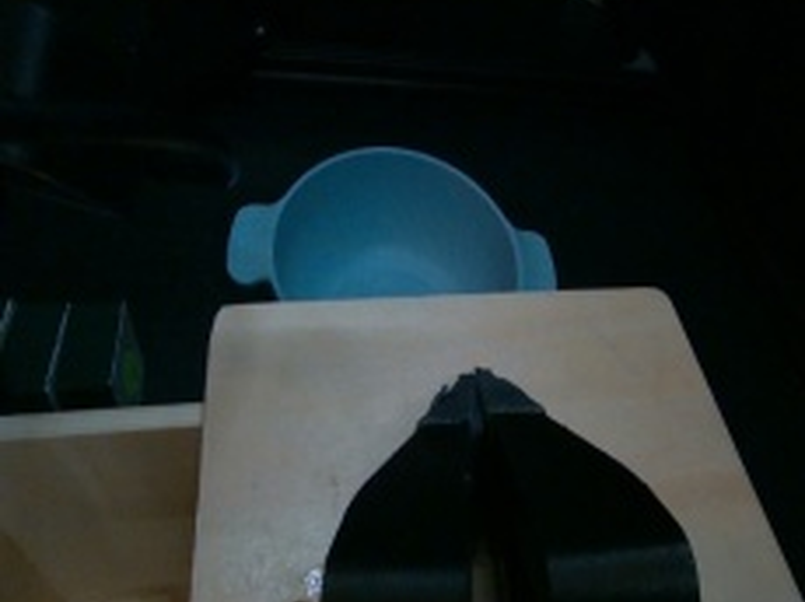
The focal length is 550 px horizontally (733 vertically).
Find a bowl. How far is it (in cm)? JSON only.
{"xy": [386, 243], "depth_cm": 34.3}
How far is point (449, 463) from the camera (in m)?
0.098
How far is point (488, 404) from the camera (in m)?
0.121
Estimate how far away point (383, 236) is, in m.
0.341
